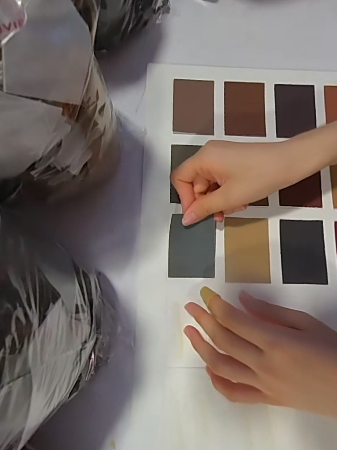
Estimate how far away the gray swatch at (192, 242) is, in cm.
28.6
